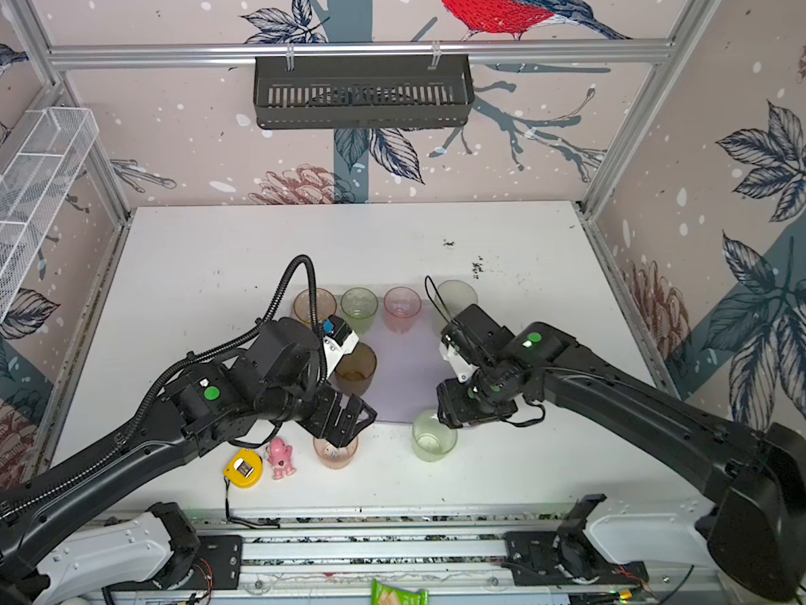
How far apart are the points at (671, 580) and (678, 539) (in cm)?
32.5
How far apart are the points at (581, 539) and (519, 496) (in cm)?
17.0
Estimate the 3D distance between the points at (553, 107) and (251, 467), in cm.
94.1
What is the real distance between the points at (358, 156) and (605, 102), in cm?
54.0
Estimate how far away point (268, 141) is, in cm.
112.6
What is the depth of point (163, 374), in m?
0.521
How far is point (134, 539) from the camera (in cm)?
59.2
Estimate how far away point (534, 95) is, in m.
1.038
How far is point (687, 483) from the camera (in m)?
0.464
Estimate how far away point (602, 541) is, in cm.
61.7
